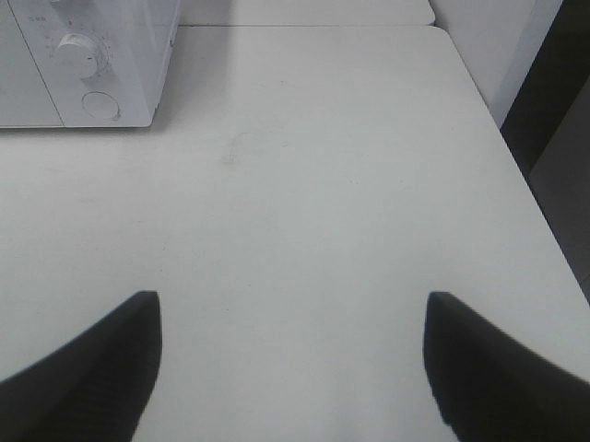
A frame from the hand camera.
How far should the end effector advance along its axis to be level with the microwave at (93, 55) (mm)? 344 mm
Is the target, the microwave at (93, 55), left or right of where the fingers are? left
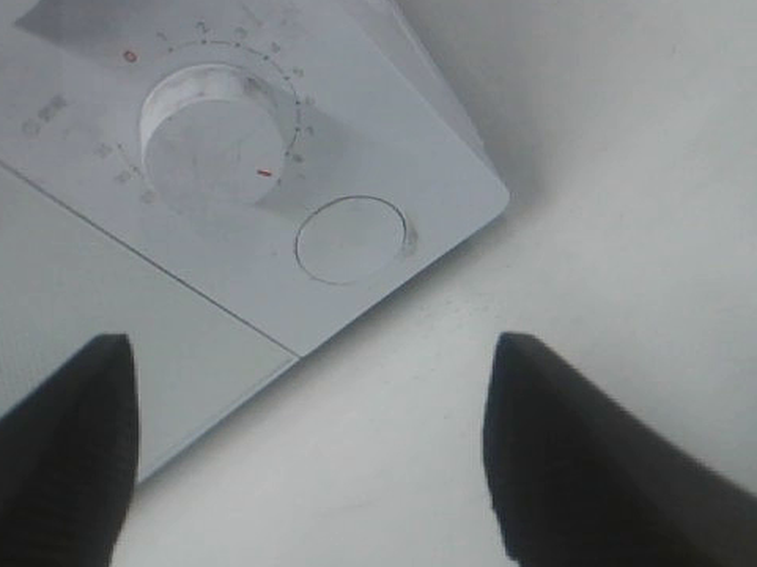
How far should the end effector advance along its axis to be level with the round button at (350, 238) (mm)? 120 mm
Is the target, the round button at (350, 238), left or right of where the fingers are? right
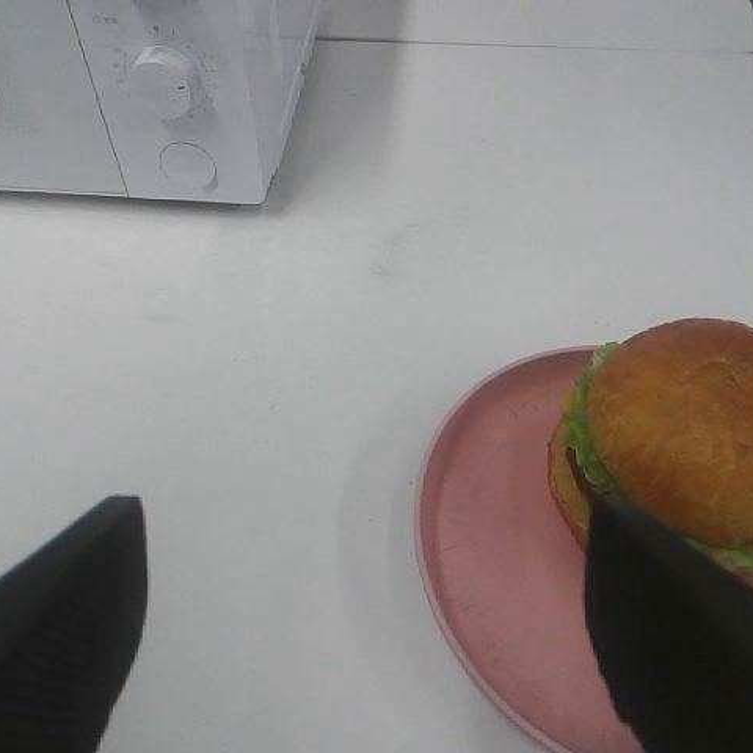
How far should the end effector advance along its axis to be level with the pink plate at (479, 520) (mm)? 223 mm
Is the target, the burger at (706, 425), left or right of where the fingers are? right
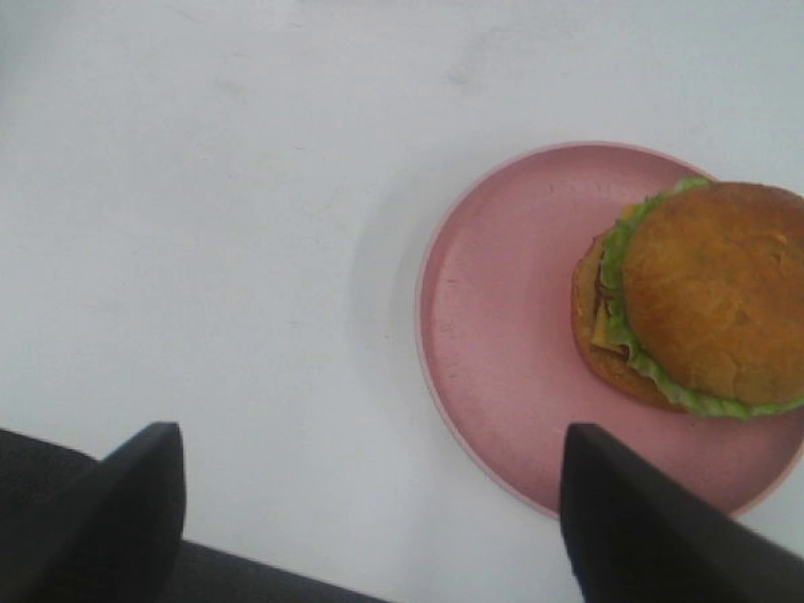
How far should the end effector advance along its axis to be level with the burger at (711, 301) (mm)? 147 mm
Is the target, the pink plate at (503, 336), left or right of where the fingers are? right
